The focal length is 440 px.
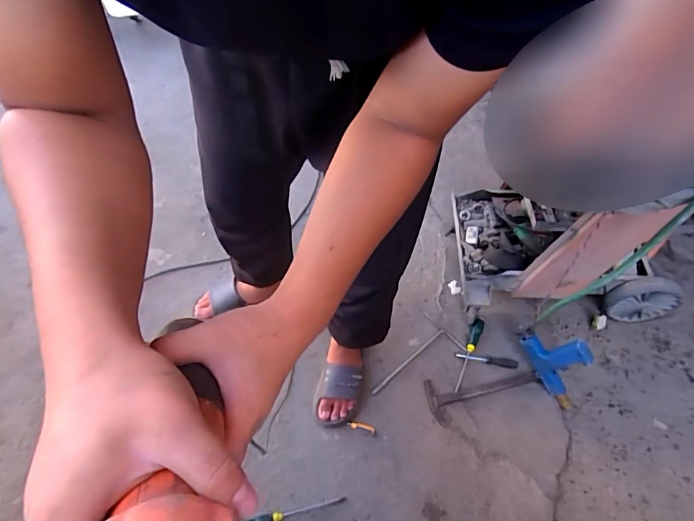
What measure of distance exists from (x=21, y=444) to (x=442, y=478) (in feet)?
3.243

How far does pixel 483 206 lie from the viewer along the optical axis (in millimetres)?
1325

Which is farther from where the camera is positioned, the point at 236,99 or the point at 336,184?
the point at 236,99

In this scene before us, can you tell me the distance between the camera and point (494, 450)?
3.429ft

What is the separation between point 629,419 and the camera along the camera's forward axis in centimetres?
108.3

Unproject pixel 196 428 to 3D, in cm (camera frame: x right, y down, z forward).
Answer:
(-7.4, 8.4, 22.3)

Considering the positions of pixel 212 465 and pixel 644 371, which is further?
pixel 644 371

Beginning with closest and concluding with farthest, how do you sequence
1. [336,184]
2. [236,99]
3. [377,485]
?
1. [336,184]
2. [236,99]
3. [377,485]

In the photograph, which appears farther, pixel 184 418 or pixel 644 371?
pixel 644 371

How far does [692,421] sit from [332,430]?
3.072 ft

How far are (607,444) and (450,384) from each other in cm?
41.4

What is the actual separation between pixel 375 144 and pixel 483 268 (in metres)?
0.901

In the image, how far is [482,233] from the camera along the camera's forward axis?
1.272 meters

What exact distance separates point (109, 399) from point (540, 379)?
112.3 cm

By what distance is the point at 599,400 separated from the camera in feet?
3.670

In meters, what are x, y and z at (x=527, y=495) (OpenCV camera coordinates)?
(0.423, 0.548, 0.989)

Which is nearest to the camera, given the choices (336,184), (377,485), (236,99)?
(336,184)

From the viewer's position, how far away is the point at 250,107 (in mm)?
616

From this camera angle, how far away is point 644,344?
46.38 inches

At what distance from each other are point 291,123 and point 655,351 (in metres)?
1.184

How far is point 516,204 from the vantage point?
1.273 m

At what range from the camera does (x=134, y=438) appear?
215 mm

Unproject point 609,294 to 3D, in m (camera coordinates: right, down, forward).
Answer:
(0.732, 0.093, 1.159)
